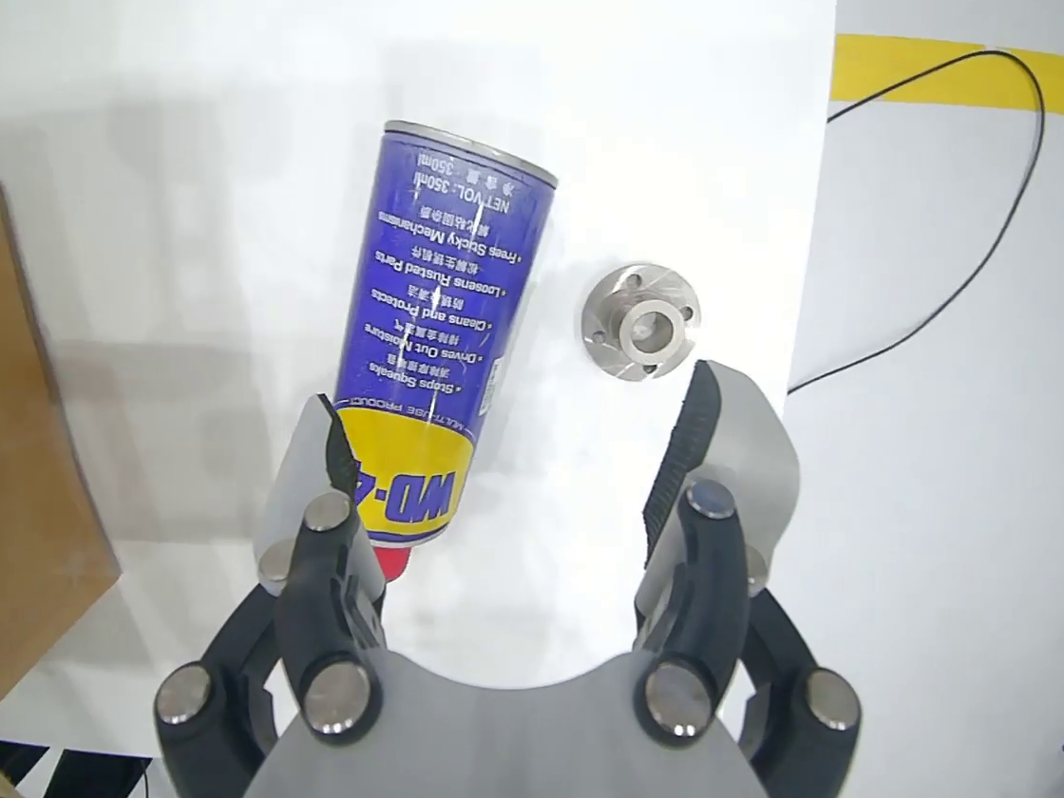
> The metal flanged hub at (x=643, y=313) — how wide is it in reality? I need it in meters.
0.056 meters wide.
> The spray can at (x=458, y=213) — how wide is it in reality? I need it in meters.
0.059 meters wide.
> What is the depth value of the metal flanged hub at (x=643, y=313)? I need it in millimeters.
Approximately 207 millimeters.
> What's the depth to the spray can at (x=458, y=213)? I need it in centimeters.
15.1 centimeters, roughly.
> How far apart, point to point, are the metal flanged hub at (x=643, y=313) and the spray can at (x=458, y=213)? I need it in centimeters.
9.7 centimeters or so.
